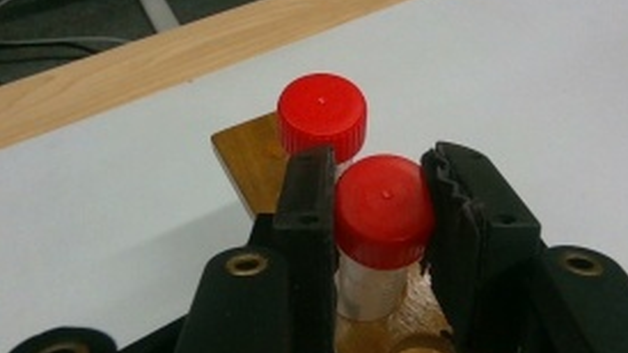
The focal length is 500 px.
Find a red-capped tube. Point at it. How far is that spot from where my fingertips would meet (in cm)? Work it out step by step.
Where the fingertips would meet: pixel (379, 203), depth: about 11.4 cm
Red-capped tube: pixel (324, 113), depth: about 10.0 cm
Forward = object depth - fingertip depth = 10.0 - 11.4 = -1.4 cm
Right of the fingertips: about -1.2 cm
Down from the fingertips: about -1.9 cm
Distance = sqrt(forward^2 + right^2 + down^2) = sqrt((-1.4)^2 + (-1.2)^2 + (-1.9)^2) = 2.6 cm
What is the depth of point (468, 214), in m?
0.07
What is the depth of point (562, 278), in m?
0.07
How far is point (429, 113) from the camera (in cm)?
30.2
